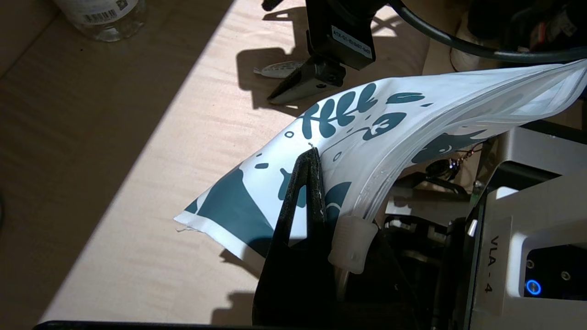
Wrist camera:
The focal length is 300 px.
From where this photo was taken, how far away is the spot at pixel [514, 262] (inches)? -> 11.7 inches
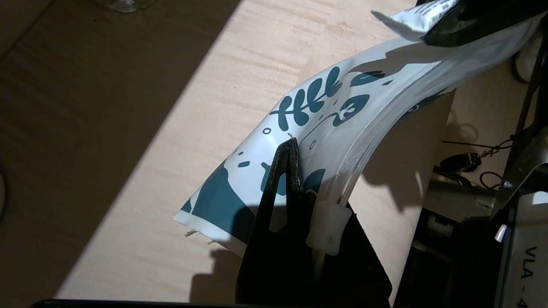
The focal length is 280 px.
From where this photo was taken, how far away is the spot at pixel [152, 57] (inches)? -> 9.0 inches
